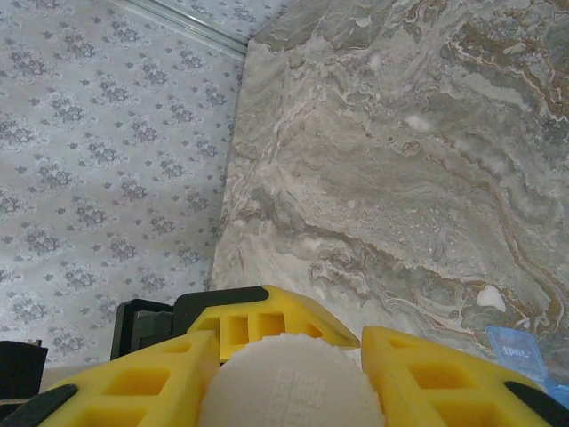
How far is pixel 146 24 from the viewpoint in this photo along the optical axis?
0.67 meters

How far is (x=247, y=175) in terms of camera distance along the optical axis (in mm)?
633

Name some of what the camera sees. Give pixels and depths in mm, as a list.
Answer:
- ribbed white cap (289,378): 72 mm

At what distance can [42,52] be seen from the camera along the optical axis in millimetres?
577

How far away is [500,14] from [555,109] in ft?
0.34

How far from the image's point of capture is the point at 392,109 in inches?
14.98

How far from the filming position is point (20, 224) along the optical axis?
1.865 ft

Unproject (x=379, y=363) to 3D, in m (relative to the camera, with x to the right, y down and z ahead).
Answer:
(0.019, 0.031, 0.072)

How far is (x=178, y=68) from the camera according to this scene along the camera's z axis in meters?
0.71

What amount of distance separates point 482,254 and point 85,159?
63.4 centimetres

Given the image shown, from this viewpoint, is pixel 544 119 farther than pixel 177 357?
Yes

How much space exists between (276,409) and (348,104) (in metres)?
0.42

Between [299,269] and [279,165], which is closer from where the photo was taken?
[299,269]

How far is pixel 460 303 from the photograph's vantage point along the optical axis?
289 mm

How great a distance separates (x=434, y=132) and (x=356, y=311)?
202 millimetres

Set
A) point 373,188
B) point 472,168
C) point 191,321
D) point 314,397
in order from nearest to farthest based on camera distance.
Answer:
point 314,397 < point 191,321 < point 472,168 < point 373,188

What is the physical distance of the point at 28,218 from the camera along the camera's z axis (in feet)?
1.88

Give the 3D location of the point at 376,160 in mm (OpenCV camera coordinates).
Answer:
(101, -60, 387)
